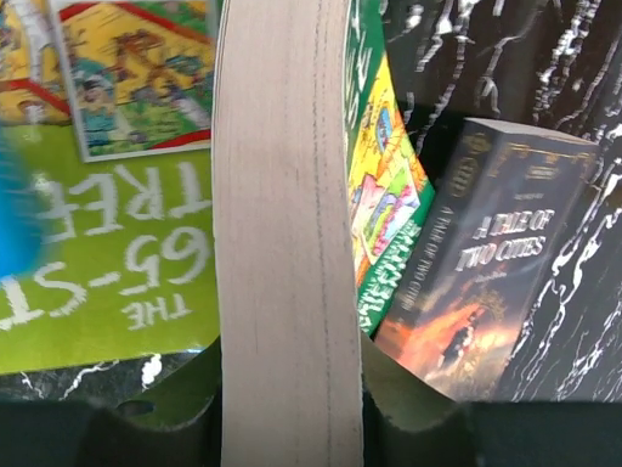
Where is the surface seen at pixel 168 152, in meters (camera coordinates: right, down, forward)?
(-0.039, -0.022, 0.129)

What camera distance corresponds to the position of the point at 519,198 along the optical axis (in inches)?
10.79

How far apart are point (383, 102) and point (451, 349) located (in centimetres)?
17.6

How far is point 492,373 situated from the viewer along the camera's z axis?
353 millimetres

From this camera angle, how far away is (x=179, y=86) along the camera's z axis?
12.5cm

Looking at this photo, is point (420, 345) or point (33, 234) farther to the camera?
point (420, 345)

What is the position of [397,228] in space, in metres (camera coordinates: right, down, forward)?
(0.043, -0.003, 0.234)

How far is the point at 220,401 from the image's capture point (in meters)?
0.078

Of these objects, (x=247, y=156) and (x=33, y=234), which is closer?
(x=247, y=156)

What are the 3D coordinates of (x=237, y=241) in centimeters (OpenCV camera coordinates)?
(-1.2, 0.1, 8.0)

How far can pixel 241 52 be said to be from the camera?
0.082m

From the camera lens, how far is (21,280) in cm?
12.4

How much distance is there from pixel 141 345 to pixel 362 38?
13.8 centimetres

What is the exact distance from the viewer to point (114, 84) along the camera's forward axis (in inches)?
4.67

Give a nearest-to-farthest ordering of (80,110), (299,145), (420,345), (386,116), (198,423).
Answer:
1. (198,423)
2. (299,145)
3. (80,110)
4. (386,116)
5. (420,345)

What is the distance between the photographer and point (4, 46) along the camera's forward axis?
107mm

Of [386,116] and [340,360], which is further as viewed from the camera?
[386,116]

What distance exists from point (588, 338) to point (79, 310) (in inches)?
20.71

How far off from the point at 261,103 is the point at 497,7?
0.222 m

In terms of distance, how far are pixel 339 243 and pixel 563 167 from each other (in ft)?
0.842

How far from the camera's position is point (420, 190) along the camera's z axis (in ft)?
0.776

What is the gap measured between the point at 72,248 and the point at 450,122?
0.207m

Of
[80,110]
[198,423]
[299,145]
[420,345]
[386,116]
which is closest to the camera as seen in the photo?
[198,423]
